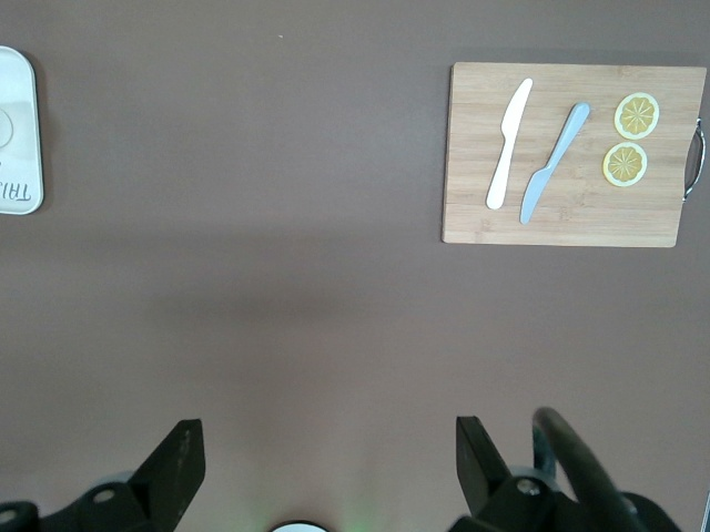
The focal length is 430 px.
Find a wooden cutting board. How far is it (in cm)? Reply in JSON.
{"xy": [582, 211], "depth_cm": 59.2}
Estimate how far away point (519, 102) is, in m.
0.561
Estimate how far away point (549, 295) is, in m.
0.625
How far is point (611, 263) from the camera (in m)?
0.614
